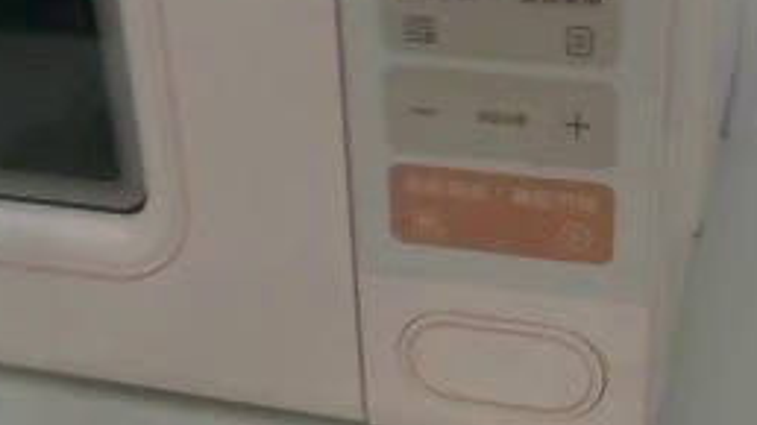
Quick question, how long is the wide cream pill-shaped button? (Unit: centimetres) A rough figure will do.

6

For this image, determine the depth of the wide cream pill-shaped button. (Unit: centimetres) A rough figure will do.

31

